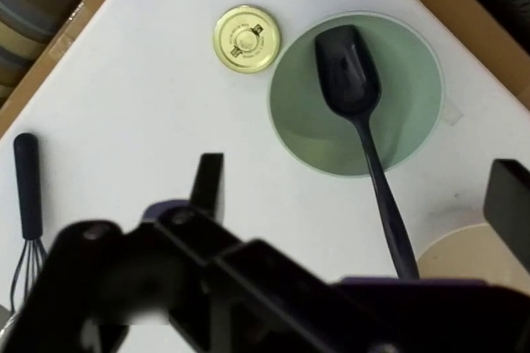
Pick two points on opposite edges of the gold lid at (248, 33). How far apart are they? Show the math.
True size ≈ 6.5 cm
Endpoints: (239, 71), (255, 7)
Apparent size = √((255 − 239)² + (71 − 7)²) = 66 px
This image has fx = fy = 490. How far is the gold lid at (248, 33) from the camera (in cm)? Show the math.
Depth = focal length × true size ÷ apparent size = 490 × 6.5 ÷ 66 = 48.3 cm
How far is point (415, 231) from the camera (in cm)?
54.1
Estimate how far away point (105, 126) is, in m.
0.529
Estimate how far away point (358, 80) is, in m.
0.441
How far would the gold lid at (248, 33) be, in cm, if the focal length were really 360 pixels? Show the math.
Depth = focal length × true size ÷ apparent size = 360 × 6.5 ÷ 66 = 35.5 cm
